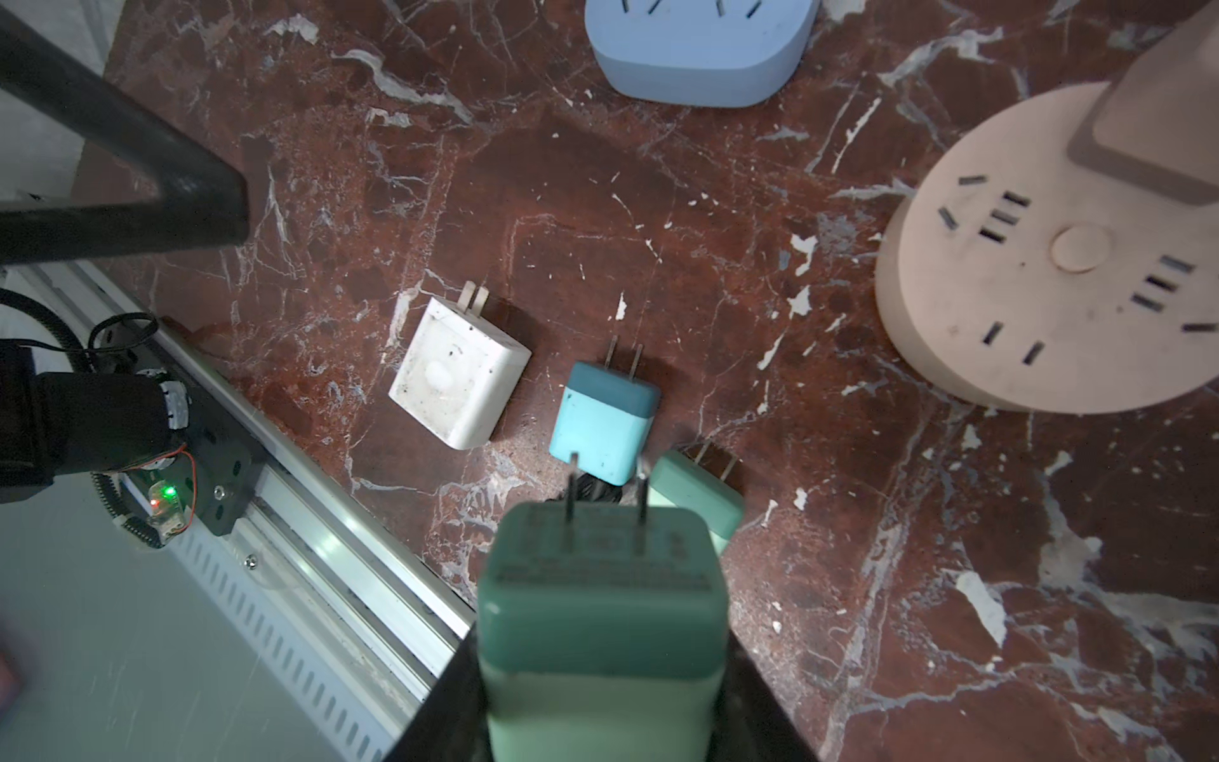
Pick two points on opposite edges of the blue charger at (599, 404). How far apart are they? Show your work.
Physical size ~ 4.2 cm
Edges: (564, 392), (650, 423)
Size in the image = sqrt((650 - 564)**2 + (423 - 392)**2) = 91 px
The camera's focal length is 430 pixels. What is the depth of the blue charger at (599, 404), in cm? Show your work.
Distance from the camera = focal length * physical size / size in the image = 430 * 4.2 / 91 = 19.8 cm
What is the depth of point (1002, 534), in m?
0.168
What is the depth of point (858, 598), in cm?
18.4
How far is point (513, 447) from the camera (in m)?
0.239
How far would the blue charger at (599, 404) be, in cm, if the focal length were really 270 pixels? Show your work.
Distance from the camera = focal length * physical size / size in the image = 270 * 4.2 / 91 = 12.5 cm
